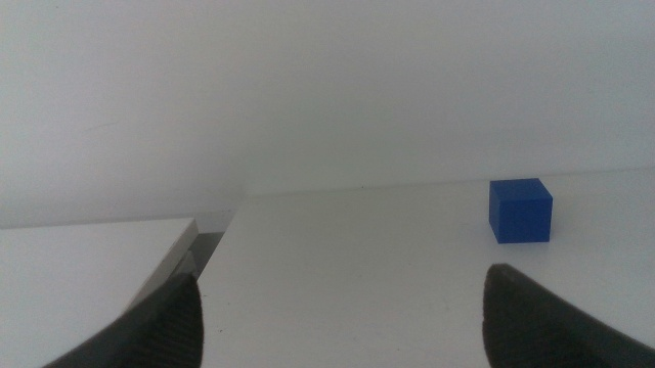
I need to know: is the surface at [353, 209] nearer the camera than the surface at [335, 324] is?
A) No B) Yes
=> A) No
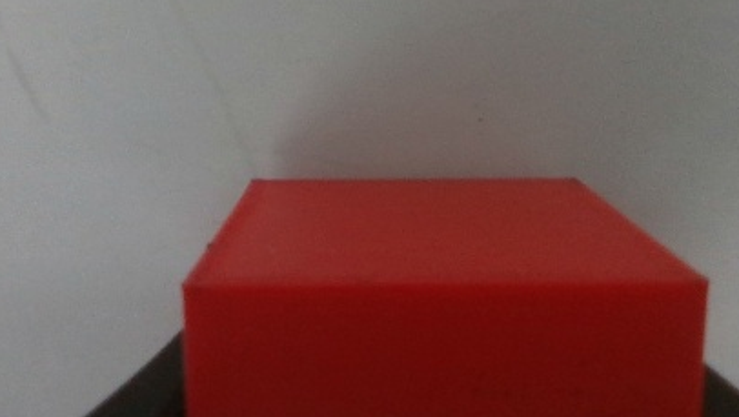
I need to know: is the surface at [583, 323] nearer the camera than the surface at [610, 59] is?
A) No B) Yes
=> B) Yes
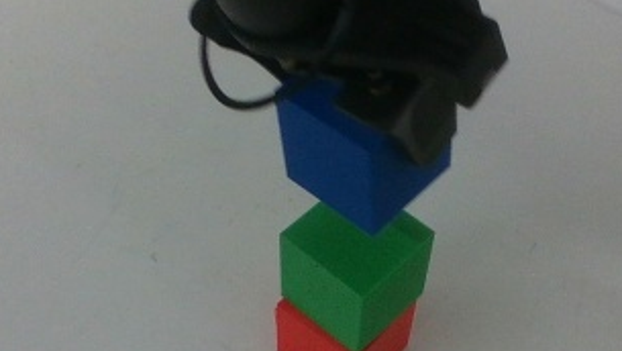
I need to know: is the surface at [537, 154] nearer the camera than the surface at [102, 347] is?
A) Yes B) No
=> B) No
